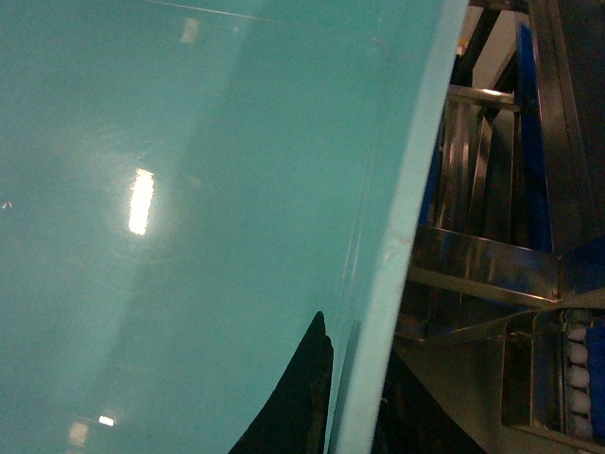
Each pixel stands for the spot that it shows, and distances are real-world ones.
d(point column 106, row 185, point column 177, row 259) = 2 inches
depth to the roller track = 24 inches
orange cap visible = no
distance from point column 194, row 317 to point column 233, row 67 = 4 inches
